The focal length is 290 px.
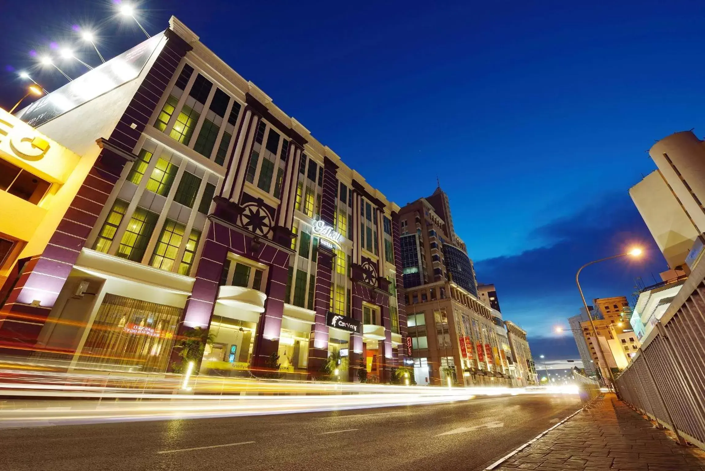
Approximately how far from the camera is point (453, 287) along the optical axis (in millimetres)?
60000

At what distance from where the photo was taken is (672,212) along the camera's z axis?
37.2 meters

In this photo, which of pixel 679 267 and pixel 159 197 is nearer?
pixel 159 197

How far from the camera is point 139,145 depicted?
21.0 meters

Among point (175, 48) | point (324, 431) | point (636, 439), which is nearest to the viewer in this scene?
point (636, 439)

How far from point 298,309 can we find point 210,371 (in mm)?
9417

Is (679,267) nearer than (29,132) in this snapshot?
No

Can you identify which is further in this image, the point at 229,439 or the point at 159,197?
the point at 159,197

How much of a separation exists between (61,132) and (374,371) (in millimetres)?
39796

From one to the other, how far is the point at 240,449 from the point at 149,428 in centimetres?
368

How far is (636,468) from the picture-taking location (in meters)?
4.27

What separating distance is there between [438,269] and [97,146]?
216ft

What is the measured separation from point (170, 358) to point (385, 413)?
45.4 feet

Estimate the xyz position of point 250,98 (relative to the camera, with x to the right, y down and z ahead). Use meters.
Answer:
(-10.61, -14.24, 30.41)

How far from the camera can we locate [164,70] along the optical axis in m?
24.0

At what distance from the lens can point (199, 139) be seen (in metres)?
25.0

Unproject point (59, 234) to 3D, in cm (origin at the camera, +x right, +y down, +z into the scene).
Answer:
(-1647, -6, 1639)

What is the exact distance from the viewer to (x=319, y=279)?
30531 mm

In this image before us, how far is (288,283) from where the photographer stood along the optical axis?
2802 centimetres

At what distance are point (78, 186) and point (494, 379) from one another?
7288 cm

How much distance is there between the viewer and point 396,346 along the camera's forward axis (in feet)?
121

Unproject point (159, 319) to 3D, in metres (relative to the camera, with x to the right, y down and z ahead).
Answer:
(-12.99, 5.61, 19.58)

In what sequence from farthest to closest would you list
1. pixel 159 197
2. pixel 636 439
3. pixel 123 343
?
pixel 159 197
pixel 123 343
pixel 636 439
